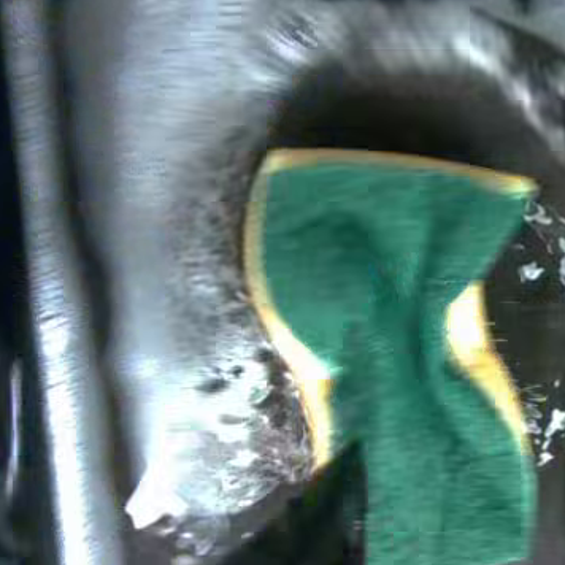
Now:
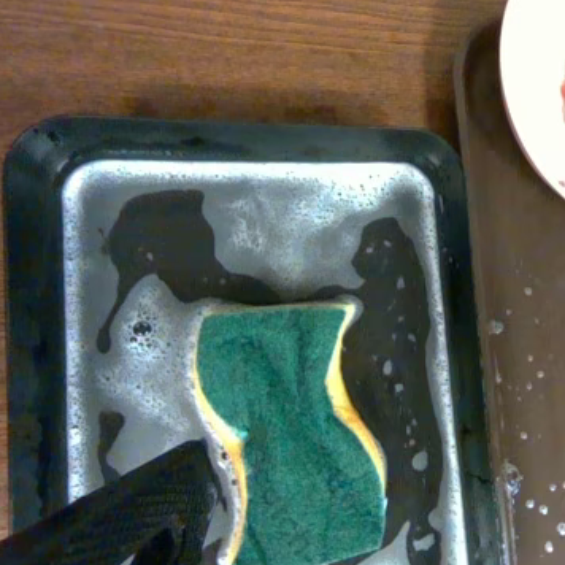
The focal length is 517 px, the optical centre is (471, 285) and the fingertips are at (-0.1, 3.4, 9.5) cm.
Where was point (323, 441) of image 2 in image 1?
[439, 397]
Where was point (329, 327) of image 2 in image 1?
[484, 228]
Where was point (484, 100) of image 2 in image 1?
out of view
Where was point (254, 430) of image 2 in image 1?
[351, 372]
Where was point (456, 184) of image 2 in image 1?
out of view
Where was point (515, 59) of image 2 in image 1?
out of view
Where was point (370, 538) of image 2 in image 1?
[508, 545]
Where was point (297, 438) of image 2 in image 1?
[410, 393]
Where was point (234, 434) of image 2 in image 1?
[319, 367]
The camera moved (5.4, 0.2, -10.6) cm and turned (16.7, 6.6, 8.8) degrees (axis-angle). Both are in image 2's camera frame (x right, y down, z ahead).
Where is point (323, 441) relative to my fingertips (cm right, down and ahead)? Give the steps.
Same point in image 1: (439, 397)
Lens distortion: small
With the camera's turn undone = (439, 397) rotated by (-16.7, -6.6, -8.8) degrees = (404, 582)
Shift in y = 582 - 441 = 141 px
Pixels from centre = 582 - 285 = 297 px
Depth = (focal length · move down - pixels from centre · move ahead) / shift = (517 · 0.2 - 297 · (-10.6)) / 141 = (103.4 - (-3148.2)) / 141 = 3251.6 / 141 = 23.1 cm
Right of the camera = (x - centre x) · depth / focal length = (323 - 471) · 23.1 / 517 = -6.6 cm
Down from the camera = (y - centre y) · depth / focal length = (441 - 285) · 23.1 / 517 = 7.0 cm
Offset = (right, down, depth) - fingertips = (-6.6, 7.0, 23.1) - (-0.1, 3.4, 9.5) = (-6.5, 3.6, 13.6) cm
If I closed now, would that point be between the fingertips? no
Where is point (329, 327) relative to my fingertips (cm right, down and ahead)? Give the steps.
Same point in image 1: (484, 228)
Lens distortion: small
With the camera's turn undone = (484, 228) rotated by (-16.7, -6.6, -8.8) degrees = (427, 383)
Shift in x = 427 - 329 = 98 px
Pixels from centre = 427 - 471 = -44 px
Depth = (focal length · move right - pixels from centre · move ahead) / shift = (517 · 5.4 - (-44) · (-10.6)) / 98 = (2791.8 - 466.4) / 98 = 2325.4 / 98 = 23.7 cm
Right of the camera = (x - centre x) · depth / focal length = (329 - 471) · 23.7 / 517 = -6.5 cm
Down from the camera = (y - centre y) · depth / focal length = (327 - 285) · 23.7 / 517 = 1.9 cm
Offset = (right, down, depth) - fingertips = (-6.5, 1.9, 23.7) - (-0.1, 3.4, 9.5) = (-6.4, -1.5, 14.2) cm
If I closed now, would that point be between the fingertips? no
